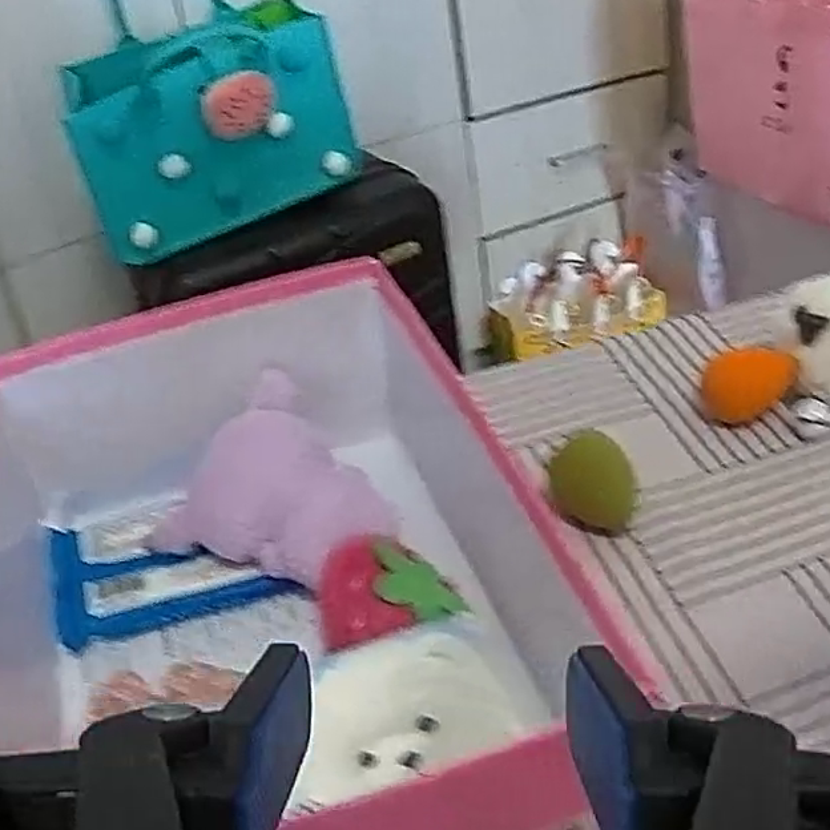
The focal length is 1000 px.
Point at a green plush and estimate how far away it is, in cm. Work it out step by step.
Location: (589, 478)
Endpoints: (550, 459), (636, 502)
Size in pixels = √((636 - 550)² + (502 - 459)²) = 96 px
Real size ≈ 4.4 cm
Distance = focal length · real size / size in pixels = 1000 · 4.4 / 96 = 45.8 cm
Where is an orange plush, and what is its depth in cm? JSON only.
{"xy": [744, 382], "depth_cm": 48.9}
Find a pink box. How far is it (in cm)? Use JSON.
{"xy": [108, 413], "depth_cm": 46.1}
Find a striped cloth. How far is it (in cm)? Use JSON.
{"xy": [744, 568], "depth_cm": 42.8}
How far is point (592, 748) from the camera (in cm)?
11.7
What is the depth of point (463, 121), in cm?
126.8
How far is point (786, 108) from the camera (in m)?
1.038
